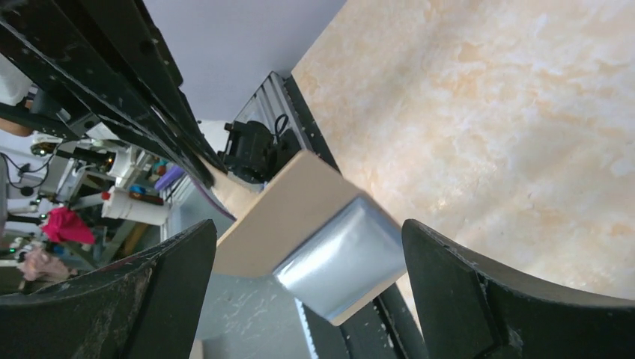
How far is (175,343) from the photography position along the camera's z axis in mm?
104

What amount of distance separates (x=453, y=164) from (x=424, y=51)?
7.38 inches

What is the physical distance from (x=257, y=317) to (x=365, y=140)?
1.146 ft

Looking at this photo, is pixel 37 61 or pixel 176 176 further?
pixel 176 176

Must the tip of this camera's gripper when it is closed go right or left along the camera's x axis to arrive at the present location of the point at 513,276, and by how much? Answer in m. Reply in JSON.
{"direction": "right", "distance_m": 0.056}

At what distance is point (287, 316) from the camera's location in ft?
1.650

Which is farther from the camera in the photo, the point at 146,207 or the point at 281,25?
the point at 146,207

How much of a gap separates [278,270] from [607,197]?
28.9 cm

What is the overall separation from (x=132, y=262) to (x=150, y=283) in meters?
0.010

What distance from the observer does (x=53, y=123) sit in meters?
0.420

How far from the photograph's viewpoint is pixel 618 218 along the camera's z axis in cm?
27.0

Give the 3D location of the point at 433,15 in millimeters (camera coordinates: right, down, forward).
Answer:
(172, -247, 476)

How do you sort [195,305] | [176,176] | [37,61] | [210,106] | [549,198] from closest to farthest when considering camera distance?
1. [195,305]
2. [37,61]
3. [549,198]
4. [210,106]
5. [176,176]

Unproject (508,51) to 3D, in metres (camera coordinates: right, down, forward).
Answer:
(0.226, -0.154, 0.379)

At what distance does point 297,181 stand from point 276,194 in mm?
15

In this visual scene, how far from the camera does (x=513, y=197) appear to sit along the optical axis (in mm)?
332

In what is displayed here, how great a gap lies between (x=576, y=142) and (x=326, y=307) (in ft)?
0.925

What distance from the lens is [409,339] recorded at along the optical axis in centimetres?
36.8

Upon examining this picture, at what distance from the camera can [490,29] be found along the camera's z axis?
0.405 meters

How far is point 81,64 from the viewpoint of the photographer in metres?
0.151

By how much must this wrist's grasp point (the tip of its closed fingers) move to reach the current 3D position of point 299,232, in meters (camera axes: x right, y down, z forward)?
(-0.009, 0.014, 0.072)

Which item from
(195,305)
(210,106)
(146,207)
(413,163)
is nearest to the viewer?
(195,305)

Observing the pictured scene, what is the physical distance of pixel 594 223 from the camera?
11.01 inches

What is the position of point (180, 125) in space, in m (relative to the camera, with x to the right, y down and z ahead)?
(-0.078, -0.032, 0.182)

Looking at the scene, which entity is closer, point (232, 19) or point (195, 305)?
point (195, 305)

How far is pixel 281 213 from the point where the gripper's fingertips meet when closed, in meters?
0.058

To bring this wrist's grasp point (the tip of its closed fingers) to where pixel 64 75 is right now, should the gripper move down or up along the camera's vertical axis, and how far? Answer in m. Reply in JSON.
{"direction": "up", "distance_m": 0.071}
